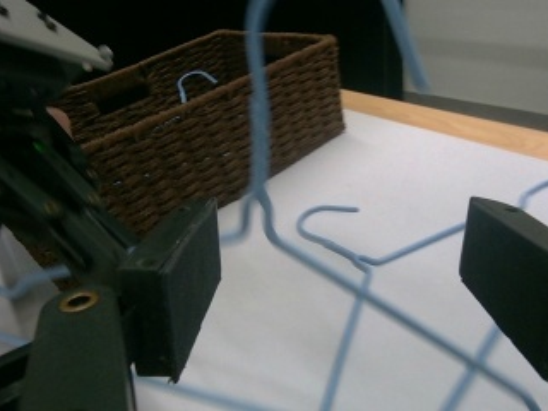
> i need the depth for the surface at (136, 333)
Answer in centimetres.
7 centimetres.
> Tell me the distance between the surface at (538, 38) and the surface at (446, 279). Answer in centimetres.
156 centimetres.
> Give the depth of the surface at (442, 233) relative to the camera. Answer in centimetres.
31 centimetres.
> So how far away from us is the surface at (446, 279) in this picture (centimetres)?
28 centimetres.
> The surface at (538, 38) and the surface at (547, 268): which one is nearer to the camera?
The surface at (547, 268).
